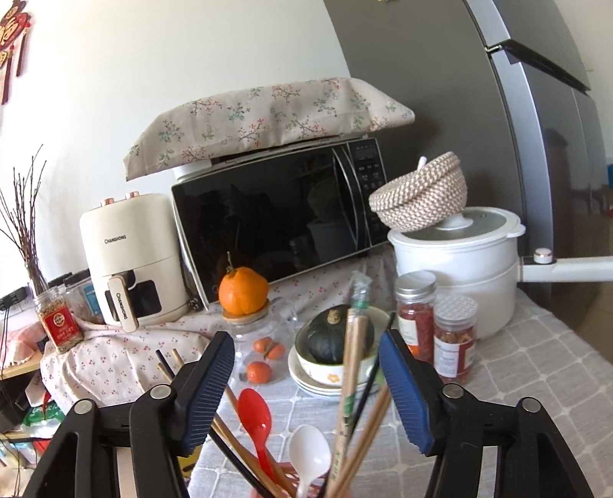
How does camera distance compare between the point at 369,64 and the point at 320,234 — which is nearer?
the point at 320,234

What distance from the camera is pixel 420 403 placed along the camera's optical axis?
0.066 metres

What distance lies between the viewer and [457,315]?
0.290 metres

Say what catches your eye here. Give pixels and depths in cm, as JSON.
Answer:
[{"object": "white pot", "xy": [456, 264], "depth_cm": 34.8}, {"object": "paper-sleeved chopsticks", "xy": [353, 364], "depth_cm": 15.4}, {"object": "microwave", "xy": [276, 218], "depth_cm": 55.0}]

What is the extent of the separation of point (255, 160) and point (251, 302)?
27.5 cm

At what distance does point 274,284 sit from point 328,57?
2.815 feet

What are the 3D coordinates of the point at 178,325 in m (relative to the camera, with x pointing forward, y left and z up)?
(0.530, 0.274, -0.149)

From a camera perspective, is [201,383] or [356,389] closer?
[201,383]

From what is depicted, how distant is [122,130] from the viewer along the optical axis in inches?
24.84

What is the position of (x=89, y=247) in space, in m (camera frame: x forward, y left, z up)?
(0.474, 0.487, 0.018)

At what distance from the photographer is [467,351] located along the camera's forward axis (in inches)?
11.47

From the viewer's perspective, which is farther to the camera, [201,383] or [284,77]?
[284,77]

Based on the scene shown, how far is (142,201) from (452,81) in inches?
30.06

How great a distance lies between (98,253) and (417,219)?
2.061ft

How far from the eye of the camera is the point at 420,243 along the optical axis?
14.81 inches

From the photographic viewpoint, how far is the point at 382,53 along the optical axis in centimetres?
65.0

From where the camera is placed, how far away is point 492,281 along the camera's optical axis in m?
0.343

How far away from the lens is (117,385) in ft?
1.459
